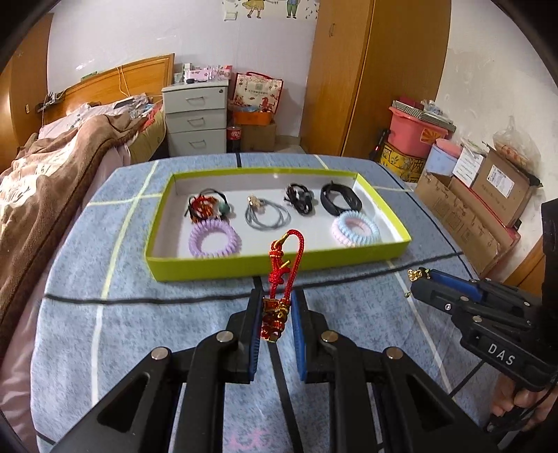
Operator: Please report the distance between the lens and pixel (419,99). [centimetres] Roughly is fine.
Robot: About 79 centimetres from the camera.
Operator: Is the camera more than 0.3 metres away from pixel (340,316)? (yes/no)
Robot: No
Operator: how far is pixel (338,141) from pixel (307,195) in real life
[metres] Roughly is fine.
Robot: I get 0.94 metres.
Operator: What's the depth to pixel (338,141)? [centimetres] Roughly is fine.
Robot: I'd say 103 centimetres.
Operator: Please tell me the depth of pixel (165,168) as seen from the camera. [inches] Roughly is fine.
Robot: It's about 13 inches away.
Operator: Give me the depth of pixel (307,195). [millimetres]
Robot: Depth: 277 millimetres.
